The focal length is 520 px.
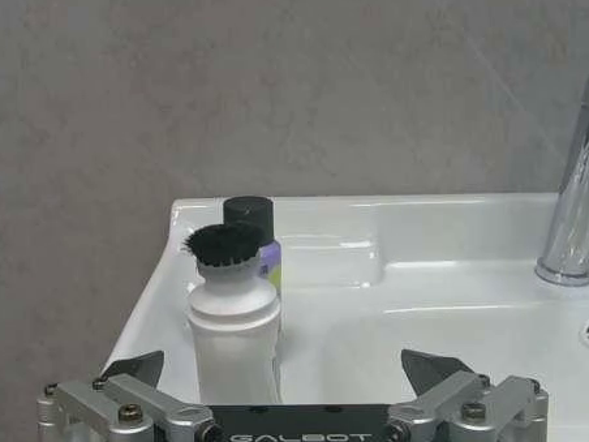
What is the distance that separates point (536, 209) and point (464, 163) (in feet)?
0.287

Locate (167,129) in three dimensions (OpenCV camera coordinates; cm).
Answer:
(-13.1, -9.4, 52.4)

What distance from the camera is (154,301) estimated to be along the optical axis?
37.3cm

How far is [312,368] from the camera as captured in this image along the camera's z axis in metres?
0.370

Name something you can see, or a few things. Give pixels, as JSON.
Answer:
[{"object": "dark-capped bottle", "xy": [249, 217]}, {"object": "white bottle", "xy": [232, 329]}]

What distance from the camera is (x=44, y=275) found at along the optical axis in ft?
1.865

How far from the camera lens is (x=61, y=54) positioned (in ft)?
1.627

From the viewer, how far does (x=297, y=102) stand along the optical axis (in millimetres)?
524

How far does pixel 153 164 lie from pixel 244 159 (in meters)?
0.096

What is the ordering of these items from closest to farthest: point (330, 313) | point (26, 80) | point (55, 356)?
point (330, 313), point (26, 80), point (55, 356)

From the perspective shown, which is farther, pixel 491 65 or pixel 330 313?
pixel 491 65

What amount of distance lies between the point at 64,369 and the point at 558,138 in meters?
0.621

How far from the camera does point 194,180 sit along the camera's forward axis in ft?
1.780

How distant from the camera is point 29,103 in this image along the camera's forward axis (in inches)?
20.02

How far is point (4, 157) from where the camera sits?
0.524 meters

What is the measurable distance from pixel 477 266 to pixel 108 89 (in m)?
0.419

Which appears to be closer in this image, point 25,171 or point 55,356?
point 25,171

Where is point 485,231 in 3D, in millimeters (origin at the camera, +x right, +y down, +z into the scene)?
(198, 11, 549)
